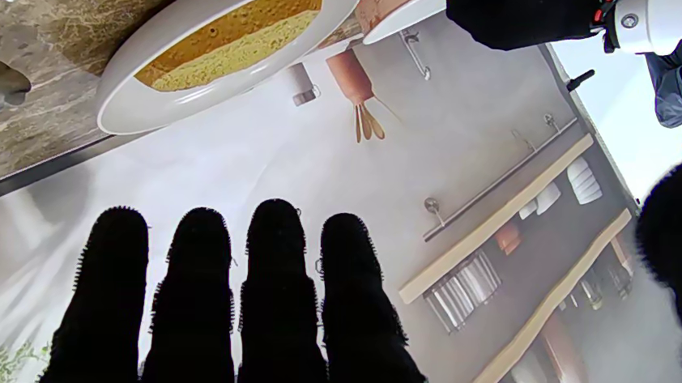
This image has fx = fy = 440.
**how far away is point (444, 25) from the camera in this shot
Give it in centimeters. Digits only.**
104.2

**Given 40 centimetres, is point (255, 124) nearer the camera than that?**
Nope.

**Need depth of point (543, 127) from the camera. Give it in centimeters. Digits only.**
114.4

**How far away does point (212, 58) sit from the point where this was shot? Give it in centimeters. Digits only.**
34.1

**please estimate depth for point (309, 197)
Give it in centimeters. Digits only.**
76.7

**Tell me the distance between the camera and point (393, 80). Give it in centimeters. Digits only.**
92.6

**60 centimetres — is point (517, 318) closer than that to the camera?**
Nope.

